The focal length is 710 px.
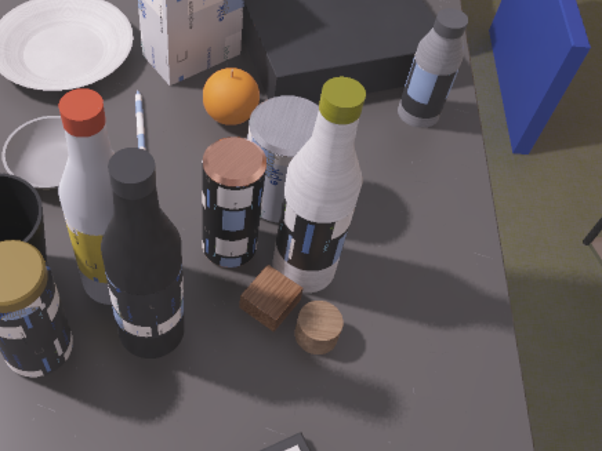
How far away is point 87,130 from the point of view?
0.47m

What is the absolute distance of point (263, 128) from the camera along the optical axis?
2.082ft

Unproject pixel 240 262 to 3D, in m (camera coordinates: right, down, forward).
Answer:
(-0.057, 0.035, 0.670)

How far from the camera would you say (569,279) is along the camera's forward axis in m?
1.87

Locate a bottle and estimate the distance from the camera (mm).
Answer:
[321, 191], 551 mm

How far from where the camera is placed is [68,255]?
0.66m

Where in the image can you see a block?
(271, 298)

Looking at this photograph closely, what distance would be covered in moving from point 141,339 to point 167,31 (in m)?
0.34

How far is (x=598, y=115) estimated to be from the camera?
7.256 feet

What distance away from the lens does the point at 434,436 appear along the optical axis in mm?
609

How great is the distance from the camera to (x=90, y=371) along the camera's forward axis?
0.60m

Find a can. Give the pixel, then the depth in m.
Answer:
[232, 200], 0.585 m

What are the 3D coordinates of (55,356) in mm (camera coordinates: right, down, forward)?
(-204, 110, 575)

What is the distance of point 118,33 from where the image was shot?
0.82m
